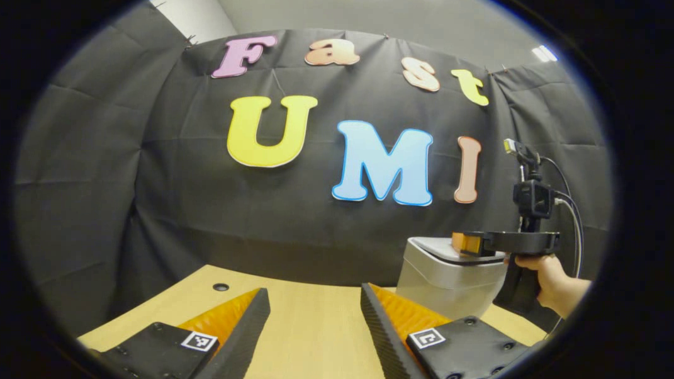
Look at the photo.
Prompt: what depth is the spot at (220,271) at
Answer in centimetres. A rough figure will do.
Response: 64 centimeters

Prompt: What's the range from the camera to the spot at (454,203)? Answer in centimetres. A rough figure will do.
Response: 73 centimeters

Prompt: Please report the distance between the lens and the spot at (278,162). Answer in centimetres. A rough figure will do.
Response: 69 centimeters

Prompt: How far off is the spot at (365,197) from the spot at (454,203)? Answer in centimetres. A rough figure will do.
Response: 38 centimeters

